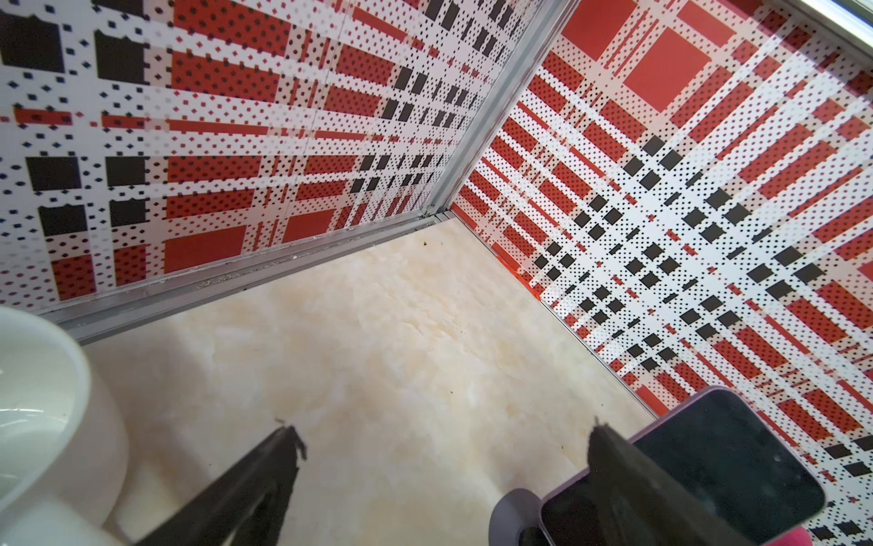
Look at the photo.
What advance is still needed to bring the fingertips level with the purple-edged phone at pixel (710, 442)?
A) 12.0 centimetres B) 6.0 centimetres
B)
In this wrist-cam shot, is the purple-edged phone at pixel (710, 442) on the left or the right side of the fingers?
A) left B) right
B)
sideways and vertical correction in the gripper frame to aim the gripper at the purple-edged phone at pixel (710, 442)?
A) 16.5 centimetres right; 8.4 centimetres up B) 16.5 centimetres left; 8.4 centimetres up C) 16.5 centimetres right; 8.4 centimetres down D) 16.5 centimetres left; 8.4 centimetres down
C)
